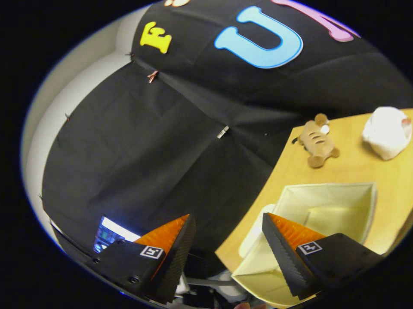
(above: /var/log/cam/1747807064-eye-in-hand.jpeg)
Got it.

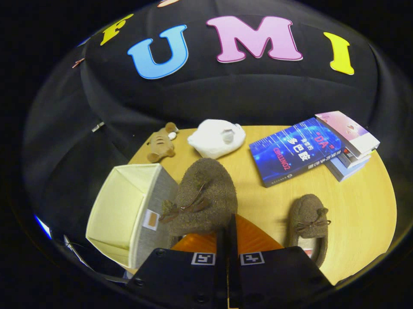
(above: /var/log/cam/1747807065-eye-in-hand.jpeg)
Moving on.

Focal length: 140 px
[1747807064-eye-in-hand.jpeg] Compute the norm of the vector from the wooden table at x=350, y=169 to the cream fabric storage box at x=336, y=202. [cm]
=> 17.0
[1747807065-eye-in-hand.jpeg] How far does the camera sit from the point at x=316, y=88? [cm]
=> 40.4
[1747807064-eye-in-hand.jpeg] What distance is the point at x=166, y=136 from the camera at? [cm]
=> 88.0
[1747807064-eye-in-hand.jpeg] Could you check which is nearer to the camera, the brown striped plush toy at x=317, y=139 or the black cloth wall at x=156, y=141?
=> brown striped plush toy
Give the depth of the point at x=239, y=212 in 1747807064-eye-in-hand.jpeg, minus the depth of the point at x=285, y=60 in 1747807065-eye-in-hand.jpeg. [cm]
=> 50.4
